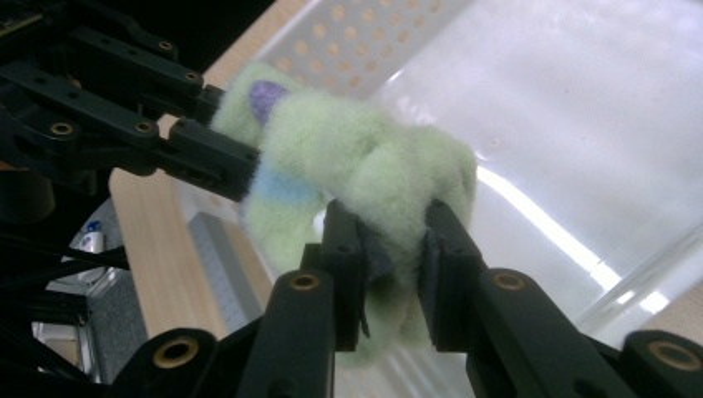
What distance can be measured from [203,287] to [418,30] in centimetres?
24.6

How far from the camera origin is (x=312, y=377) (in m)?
0.047

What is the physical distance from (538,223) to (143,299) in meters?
0.299

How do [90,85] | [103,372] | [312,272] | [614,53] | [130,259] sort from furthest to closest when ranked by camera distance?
[103,372]
[130,259]
[614,53]
[90,85]
[312,272]

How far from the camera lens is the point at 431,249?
7.8 cm

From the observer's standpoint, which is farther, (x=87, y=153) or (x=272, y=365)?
(x=87, y=153)

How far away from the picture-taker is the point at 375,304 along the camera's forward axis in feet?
0.295

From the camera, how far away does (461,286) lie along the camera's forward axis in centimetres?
7.3

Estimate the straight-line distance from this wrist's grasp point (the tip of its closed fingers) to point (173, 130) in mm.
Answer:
80

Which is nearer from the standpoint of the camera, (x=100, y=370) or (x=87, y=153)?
(x=87, y=153)

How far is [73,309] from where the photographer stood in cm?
132.6

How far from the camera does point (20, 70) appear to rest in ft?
0.390

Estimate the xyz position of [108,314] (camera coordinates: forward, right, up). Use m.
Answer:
(1.282, -0.868, -0.414)

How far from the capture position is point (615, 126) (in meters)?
0.186

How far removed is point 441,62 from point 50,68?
0.217 metres

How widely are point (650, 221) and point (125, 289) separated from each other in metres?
1.503

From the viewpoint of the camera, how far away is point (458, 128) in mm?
226

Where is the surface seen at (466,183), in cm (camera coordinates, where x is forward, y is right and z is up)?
(9.3, 3.0, 0.4)

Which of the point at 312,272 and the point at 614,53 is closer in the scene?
the point at 312,272

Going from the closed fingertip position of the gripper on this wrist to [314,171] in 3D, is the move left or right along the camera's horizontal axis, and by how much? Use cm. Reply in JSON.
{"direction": "left", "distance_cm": 1.9}

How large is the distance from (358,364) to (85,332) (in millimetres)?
1605

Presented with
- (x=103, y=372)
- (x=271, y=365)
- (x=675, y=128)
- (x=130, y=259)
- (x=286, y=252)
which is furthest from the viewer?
(x=103, y=372)

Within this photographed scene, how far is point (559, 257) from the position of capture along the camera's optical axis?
17.6 cm

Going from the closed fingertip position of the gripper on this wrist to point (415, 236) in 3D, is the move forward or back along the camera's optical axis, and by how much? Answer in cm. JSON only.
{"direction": "back", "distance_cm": 2.7}

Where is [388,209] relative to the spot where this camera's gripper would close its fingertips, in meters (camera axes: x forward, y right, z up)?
(-0.027, 0.000, 0.004)

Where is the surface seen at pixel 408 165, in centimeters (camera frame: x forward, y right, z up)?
(8.9, 1.4, 0.8)

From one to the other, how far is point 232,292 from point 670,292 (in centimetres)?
14.4
